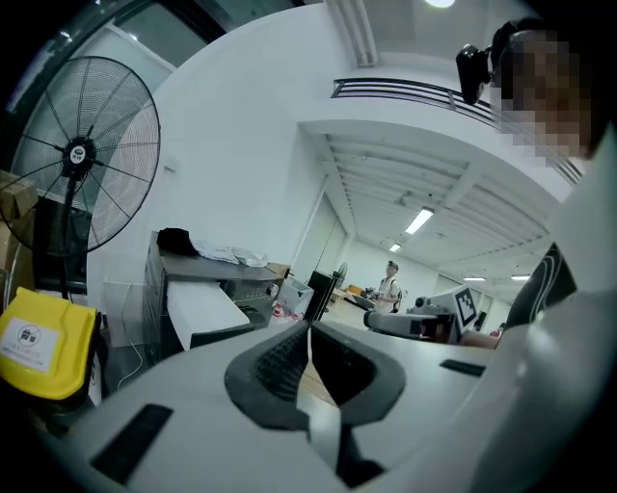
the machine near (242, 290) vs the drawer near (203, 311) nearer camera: the drawer
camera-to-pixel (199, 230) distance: 97 cm
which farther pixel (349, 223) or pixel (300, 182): pixel (349, 223)
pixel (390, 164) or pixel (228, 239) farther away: pixel (390, 164)
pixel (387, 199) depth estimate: 260 cm
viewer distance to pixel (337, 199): 320 cm
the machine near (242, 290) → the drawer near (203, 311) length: 23 cm
